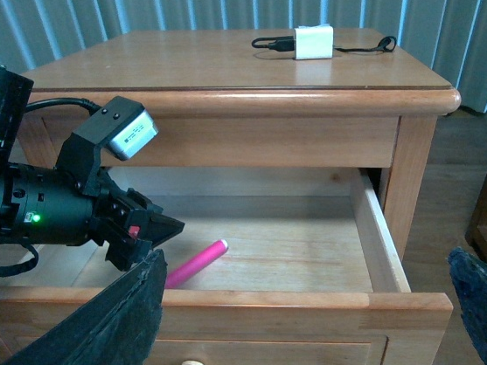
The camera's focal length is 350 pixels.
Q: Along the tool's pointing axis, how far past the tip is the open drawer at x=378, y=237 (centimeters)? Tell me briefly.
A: The open drawer at x=378, y=237: 20.4 cm.
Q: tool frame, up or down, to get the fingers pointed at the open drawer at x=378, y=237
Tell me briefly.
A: Go down.
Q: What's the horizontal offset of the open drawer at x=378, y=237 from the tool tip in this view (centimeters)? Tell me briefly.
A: Roughly 9.7 cm right for the open drawer at x=378, y=237.
